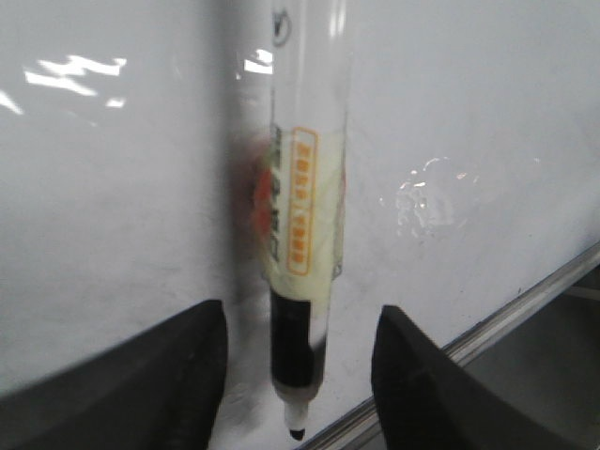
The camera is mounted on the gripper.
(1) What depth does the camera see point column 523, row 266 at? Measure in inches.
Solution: 10.6 in
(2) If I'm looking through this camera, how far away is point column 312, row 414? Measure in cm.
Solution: 17.6 cm
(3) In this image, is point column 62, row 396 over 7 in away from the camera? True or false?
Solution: False
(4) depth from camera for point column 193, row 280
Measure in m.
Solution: 0.116 m
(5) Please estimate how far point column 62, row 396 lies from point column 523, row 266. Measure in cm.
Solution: 24.5 cm
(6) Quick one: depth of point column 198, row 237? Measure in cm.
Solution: 11.1 cm
